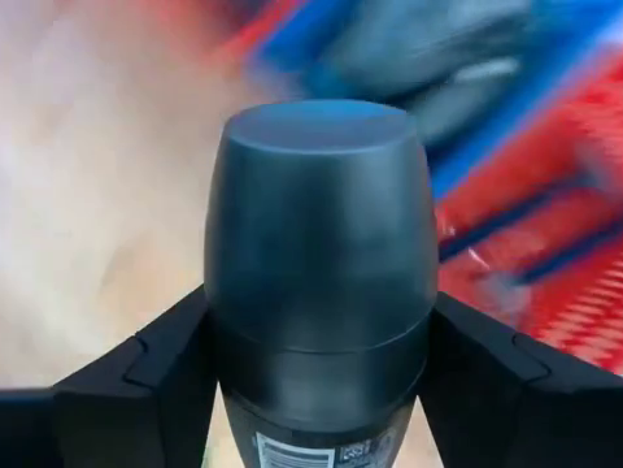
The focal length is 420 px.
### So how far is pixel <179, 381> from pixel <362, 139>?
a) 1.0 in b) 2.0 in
b)

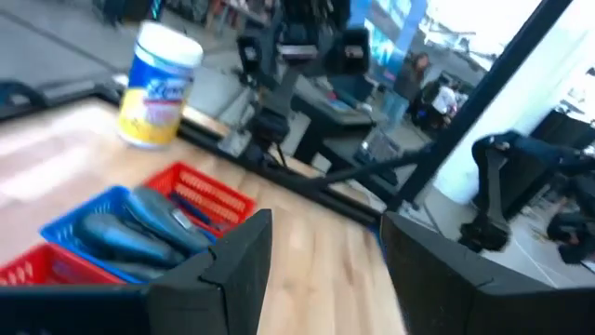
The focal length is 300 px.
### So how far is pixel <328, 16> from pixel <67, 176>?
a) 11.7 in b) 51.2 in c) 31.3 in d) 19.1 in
d)

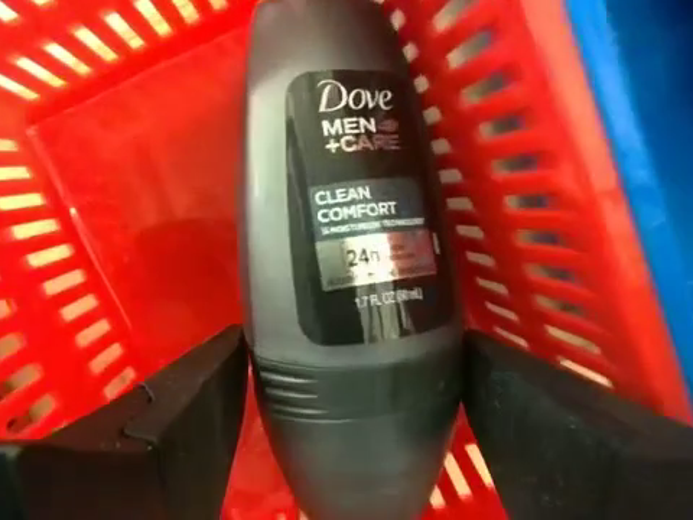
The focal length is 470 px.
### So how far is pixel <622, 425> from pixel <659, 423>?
0.2 in

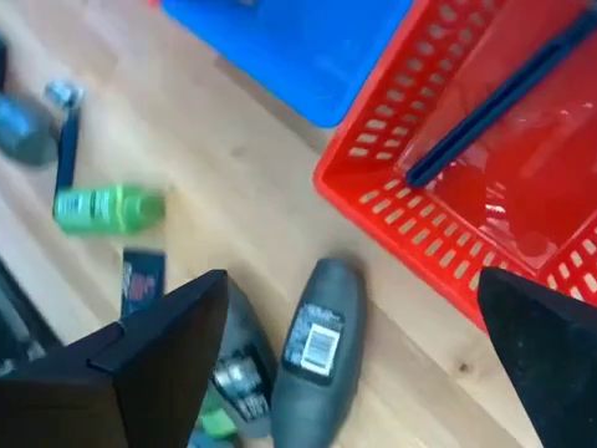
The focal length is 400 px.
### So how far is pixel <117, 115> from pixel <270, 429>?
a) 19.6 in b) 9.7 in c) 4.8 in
b)

